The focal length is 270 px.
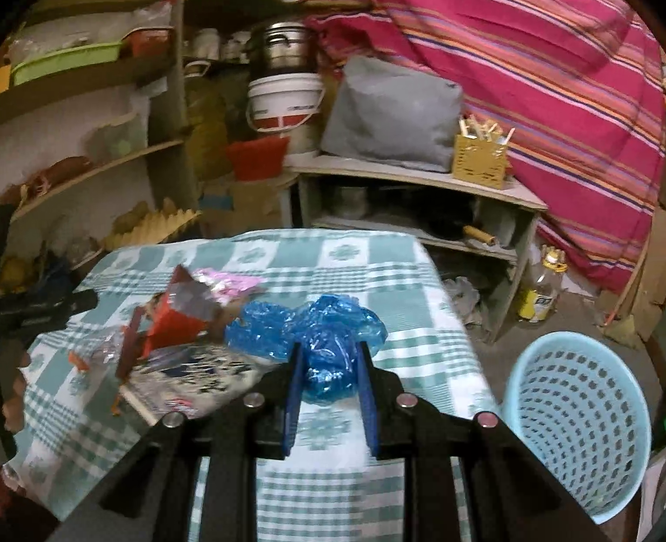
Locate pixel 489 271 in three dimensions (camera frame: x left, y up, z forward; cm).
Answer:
(-61.2, 0.4, 92.6)

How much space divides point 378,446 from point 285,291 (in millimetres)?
320

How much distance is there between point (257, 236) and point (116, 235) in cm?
64.8

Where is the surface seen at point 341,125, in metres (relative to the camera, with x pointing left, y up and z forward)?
(-0.033, 0.518, 0.863)

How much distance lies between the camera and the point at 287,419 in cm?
7.0

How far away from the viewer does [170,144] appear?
65.6 cm

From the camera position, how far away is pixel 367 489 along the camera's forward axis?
15.4 centimetres

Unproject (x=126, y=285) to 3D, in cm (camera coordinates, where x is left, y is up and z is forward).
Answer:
(38.2, -2.3, 39.2)

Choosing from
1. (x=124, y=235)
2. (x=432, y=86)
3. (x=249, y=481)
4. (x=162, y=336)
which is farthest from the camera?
(x=124, y=235)

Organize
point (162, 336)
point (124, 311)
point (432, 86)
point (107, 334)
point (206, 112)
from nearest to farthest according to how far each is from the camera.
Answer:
point (162, 336)
point (107, 334)
point (124, 311)
point (432, 86)
point (206, 112)

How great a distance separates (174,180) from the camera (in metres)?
0.793

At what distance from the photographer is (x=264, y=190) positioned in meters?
0.732

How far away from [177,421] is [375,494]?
17.2 centimetres

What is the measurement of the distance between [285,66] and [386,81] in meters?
0.383

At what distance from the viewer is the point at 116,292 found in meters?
0.372

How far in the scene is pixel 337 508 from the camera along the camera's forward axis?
141 mm

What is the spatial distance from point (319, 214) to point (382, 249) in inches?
20.71

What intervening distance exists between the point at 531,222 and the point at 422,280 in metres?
0.526

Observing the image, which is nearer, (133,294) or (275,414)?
(275,414)

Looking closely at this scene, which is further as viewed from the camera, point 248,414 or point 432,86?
point 432,86

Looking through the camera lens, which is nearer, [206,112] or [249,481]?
[249,481]

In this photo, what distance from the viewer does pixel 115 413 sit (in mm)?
183

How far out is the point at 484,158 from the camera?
0.613m
